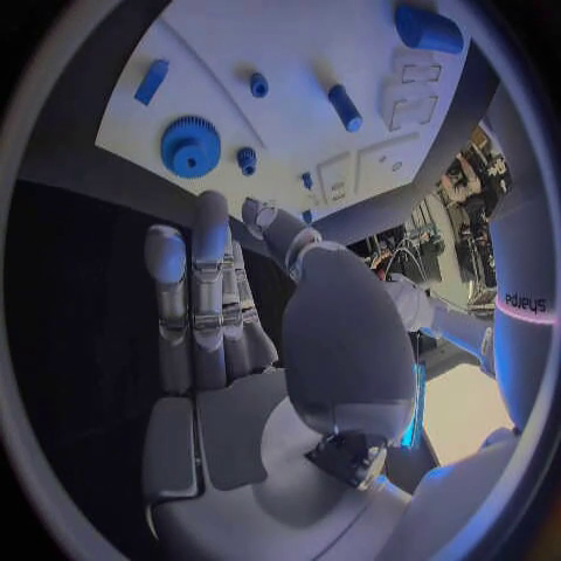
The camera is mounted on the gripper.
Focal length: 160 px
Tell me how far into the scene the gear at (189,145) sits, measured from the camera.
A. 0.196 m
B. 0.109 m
B.

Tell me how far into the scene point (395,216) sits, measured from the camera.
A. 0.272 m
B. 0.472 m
B.

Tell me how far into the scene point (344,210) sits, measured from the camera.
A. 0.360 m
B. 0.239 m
A.

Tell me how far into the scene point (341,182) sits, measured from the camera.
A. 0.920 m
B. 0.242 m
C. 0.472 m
B.

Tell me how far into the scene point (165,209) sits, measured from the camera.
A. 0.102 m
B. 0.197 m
B.

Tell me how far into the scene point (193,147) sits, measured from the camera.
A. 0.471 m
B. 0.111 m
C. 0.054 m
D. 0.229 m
B.

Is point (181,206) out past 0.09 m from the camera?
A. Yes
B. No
A.

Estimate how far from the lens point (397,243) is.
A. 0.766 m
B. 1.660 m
A.

